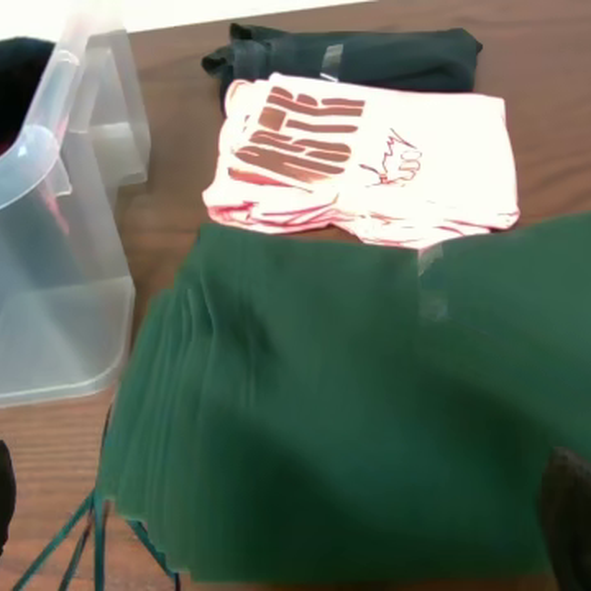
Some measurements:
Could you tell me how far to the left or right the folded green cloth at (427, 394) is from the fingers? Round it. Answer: Should be 6 centimeters right.
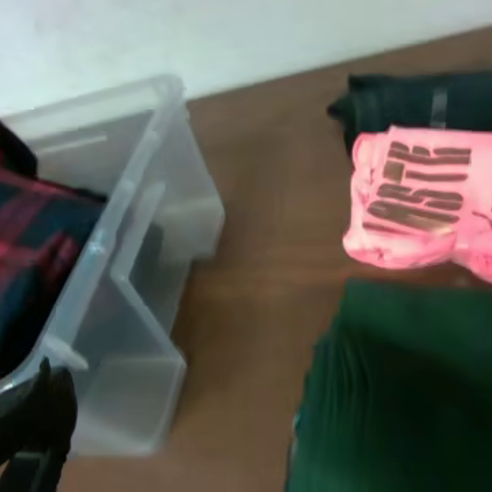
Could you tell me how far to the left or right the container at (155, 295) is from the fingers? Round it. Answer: Should be 11 centimeters left.
